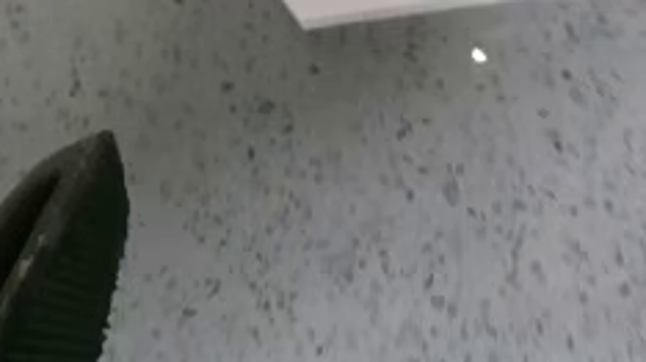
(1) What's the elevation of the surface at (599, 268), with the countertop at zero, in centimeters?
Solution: It's 0.0 centimeters up.
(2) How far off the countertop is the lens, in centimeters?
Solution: The camera is at 28.6 centimeters.
